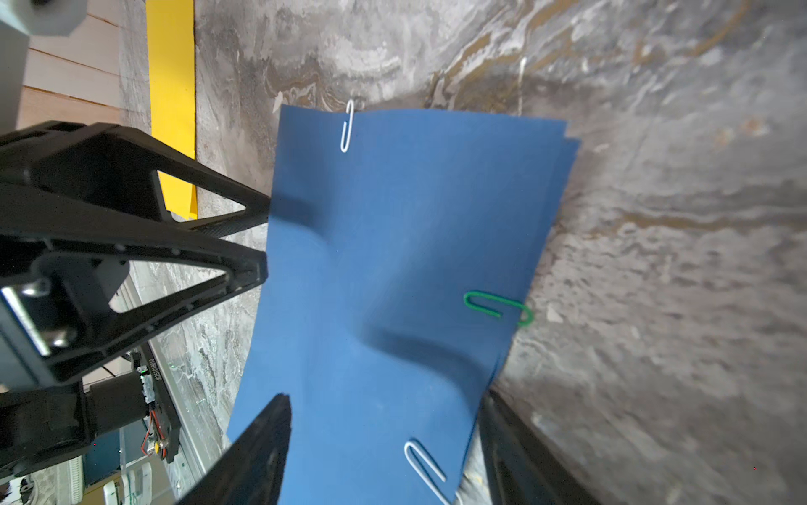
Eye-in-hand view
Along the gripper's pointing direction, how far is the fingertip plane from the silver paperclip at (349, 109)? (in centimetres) 7.9
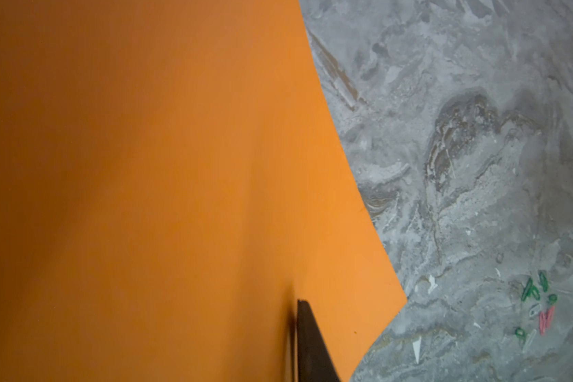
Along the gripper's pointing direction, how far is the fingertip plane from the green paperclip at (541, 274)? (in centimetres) 13.0
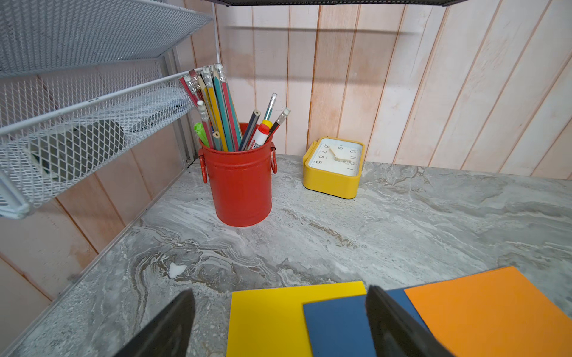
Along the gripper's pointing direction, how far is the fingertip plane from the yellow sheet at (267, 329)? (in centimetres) 4.9
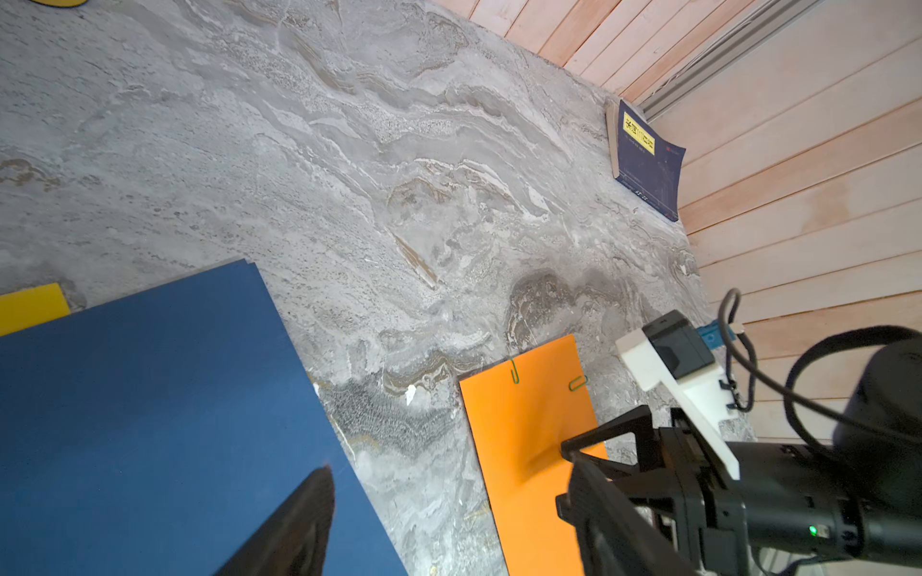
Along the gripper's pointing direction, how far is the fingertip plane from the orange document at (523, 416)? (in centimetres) 13.6
